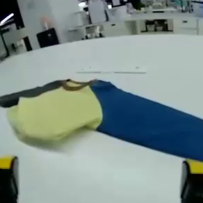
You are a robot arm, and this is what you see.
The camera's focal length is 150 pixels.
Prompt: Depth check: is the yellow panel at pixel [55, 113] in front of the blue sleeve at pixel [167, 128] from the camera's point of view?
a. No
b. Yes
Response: a. No

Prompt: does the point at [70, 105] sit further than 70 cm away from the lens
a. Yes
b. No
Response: b. No

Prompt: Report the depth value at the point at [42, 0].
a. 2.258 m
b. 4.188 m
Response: a. 2.258 m

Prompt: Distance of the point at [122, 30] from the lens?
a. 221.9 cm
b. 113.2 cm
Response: a. 221.9 cm

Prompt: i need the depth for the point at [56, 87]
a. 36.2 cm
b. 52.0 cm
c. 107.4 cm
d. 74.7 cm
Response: b. 52.0 cm

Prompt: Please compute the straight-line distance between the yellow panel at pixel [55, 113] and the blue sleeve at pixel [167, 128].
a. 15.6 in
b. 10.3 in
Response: b. 10.3 in

